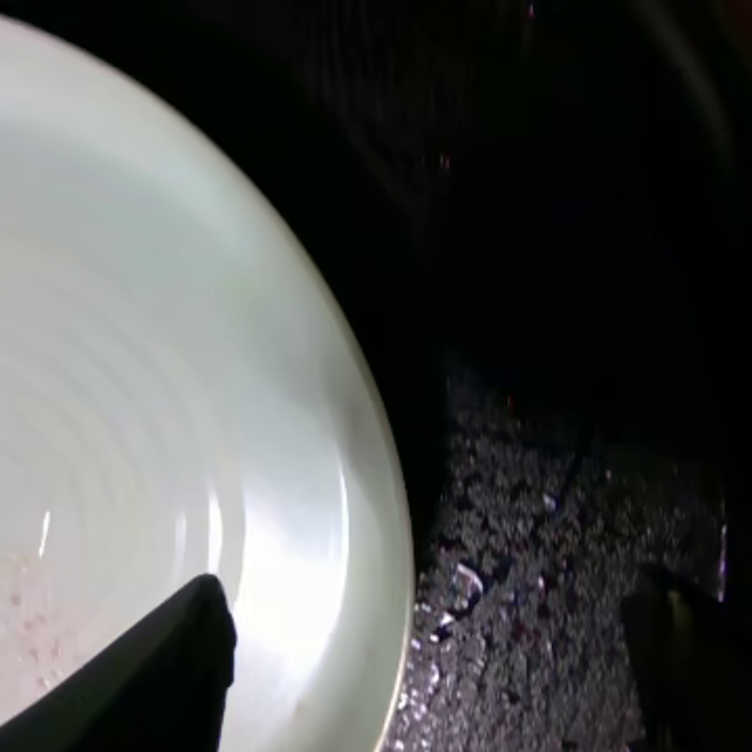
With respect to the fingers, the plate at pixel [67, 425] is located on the left.
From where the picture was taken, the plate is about 11 cm away.
